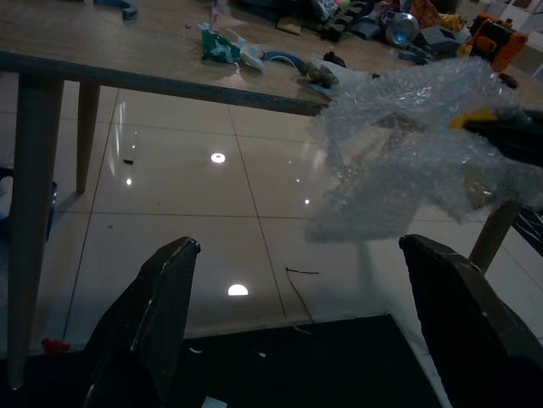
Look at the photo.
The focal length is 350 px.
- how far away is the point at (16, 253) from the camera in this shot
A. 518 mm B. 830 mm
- A
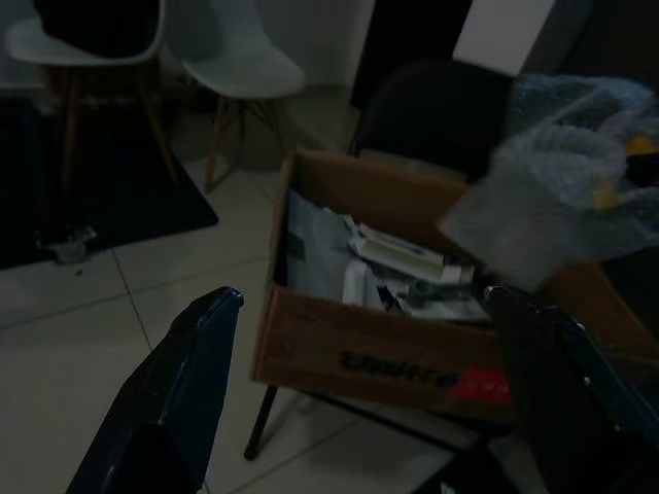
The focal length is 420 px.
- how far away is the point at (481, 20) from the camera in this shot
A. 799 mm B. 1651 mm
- A
